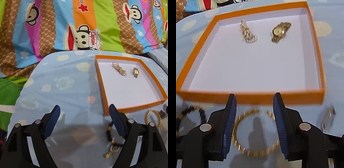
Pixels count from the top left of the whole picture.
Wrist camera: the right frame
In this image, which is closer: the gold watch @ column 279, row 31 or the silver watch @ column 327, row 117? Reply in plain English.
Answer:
Pretty sure it's the silver watch.
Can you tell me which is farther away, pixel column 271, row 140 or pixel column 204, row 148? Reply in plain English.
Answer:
Pixel column 271, row 140 is more distant.
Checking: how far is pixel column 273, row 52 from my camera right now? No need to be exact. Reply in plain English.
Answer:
Roughly 0.24 m.
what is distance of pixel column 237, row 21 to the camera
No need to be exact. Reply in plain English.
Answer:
The camera is 0.32 m from pixel column 237, row 21.
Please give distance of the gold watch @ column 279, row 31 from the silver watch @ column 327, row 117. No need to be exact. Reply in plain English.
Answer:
It's about 0.16 m.
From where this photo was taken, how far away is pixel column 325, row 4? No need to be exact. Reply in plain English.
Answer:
The camera is 0.29 m from pixel column 325, row 4.
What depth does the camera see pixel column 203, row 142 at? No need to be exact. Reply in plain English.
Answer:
Roughly 0.07 m.
